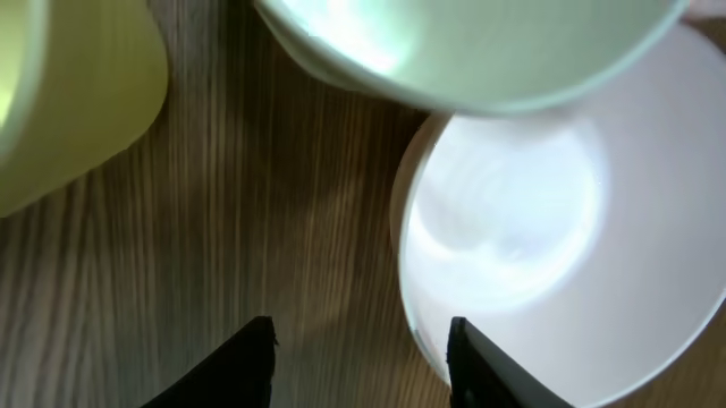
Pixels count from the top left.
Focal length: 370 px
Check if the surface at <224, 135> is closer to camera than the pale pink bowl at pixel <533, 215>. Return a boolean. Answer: True
